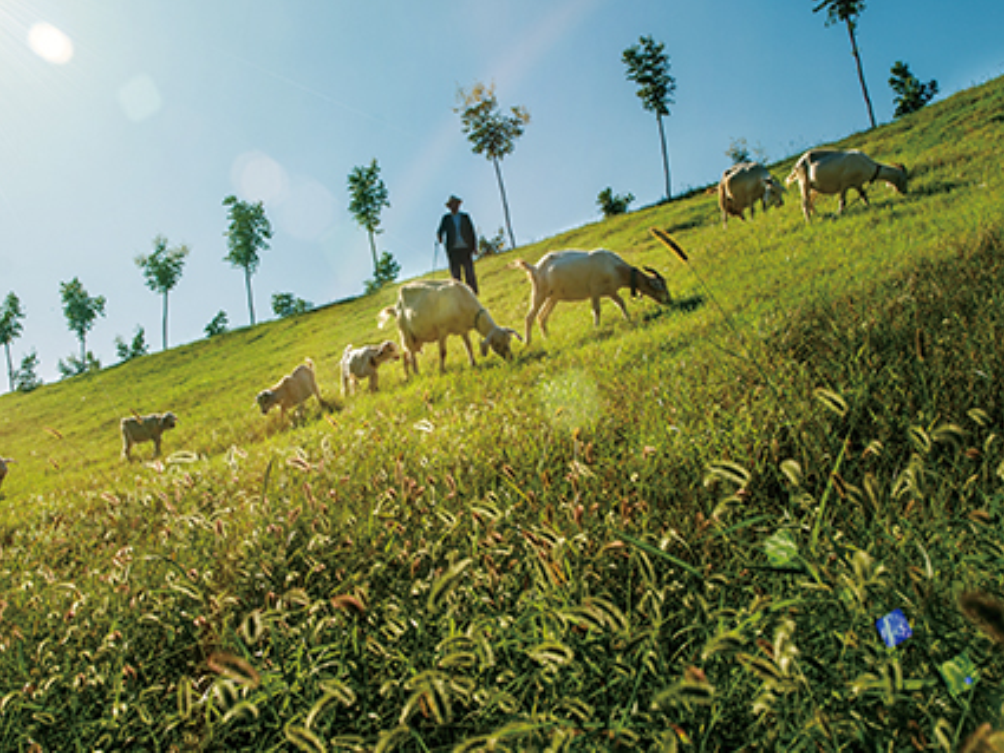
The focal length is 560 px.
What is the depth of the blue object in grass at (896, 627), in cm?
163.9
